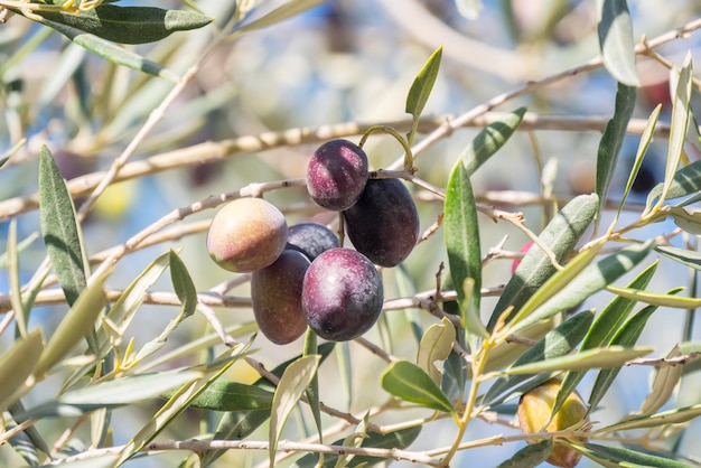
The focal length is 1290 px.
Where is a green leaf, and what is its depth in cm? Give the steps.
Location: (111, 393)
Edge pixels: (17, 418), (201, 373)
Size in pixels = sqrt((201 - 17)^2 + (418 - 373)^2) = 189 px
Physical size ≈ 3.9 cm
Depth = focal length * physical size / size in pixels = 1290 * 3.9 / 189 = 26.6 cm
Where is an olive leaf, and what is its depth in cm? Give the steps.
Location: (128, 22)
Edge pixels: (36, 13), (213, 20)
Size in pixels = sqrt((213 - 36)^2 + (20 - 13)^2) = 177 px
Physical size ≈ 4.3 cm
Depth = focal length * physical size / size in pixels = 1290 * 4.3 / 177 = 31.3 cm
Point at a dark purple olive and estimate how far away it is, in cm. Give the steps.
Location: (342, 295)
Edge pixels: (338, 340), (345, 249)
Size in pixels = sqrt((345 - 338)^2 + (340 - 249)^2) = 91 px
Physical size ≈ 2.3 cm
Depth = focal length * physical size / size in pixels = 1290 * 2.3 / 91 = 32.6 cm
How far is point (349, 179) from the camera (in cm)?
32.2
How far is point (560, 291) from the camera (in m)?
0.272
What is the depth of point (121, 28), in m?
0.315
